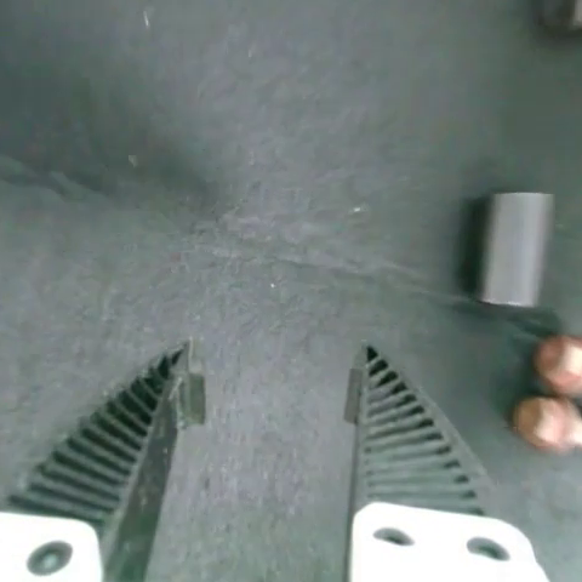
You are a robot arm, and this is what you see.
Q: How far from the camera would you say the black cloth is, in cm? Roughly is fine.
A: 16 cm
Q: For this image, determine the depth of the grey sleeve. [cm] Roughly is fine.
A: 16 cm
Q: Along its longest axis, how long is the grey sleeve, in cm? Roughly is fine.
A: 3 cm
